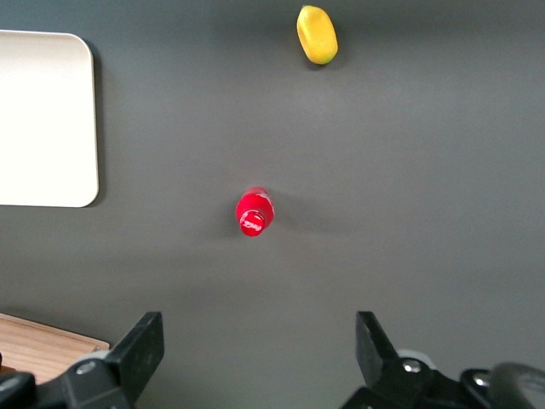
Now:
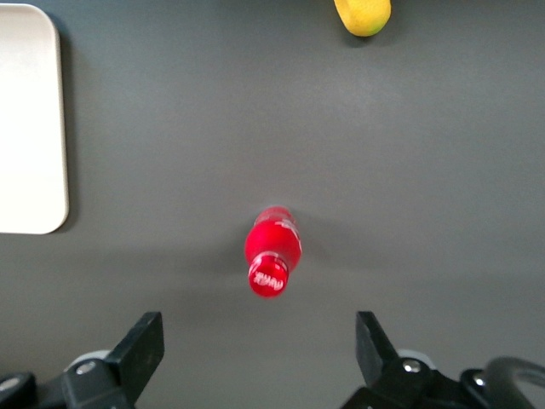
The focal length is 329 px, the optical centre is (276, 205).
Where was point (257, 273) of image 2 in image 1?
[245, 222]
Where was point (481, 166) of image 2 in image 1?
[403, 158]
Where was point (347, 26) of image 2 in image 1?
[308, 56]
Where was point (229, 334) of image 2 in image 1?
[222, 281]
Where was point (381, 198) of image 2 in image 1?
[333, 180]
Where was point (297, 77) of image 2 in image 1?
[272, 91]
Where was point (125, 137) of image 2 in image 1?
[143, 134]
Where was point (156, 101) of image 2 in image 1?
[167, 108]
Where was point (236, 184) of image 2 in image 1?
[227, 170]
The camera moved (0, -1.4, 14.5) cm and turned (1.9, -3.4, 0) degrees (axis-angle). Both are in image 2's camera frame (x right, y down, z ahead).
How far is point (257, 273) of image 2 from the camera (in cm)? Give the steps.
In image 1: (245, 222)
Lens distortion: small
Without the rotation = (245, 222) rotated by (-1.9, 3.4, 0) degrees = (265, 233)
Disparity in y = 233 - 273 = -40 px
Pixels from centre = 233 - 205 = 28 px
Depth = (focal length * move down - pixels from centre * move ahead) / disparity = (329 * (-1.4) - 28 * 14.5) / (-40) = (-460.6 - 406) / (-40) = -866.6 / (-40) = 21.7 cm
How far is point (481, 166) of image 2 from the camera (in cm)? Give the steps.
In image 1: (403, 158)
Lens distortion: small
Without the rotation = (403, 158) rotated by (-1.9, 3.4, 0) degrees = (425, 168)
Disparity in x = 425 - 481 = -56 px
Pixels from centre = 425 - 276 = 149 px
Depth = (focal length * move right - pixels from centre * move ahead) / disparity = (329 * 0 - 149 * 14.5) / (-56) = (0 - 2160.5) / (-56) = -2160.5 / (-56) = 38.6 cm
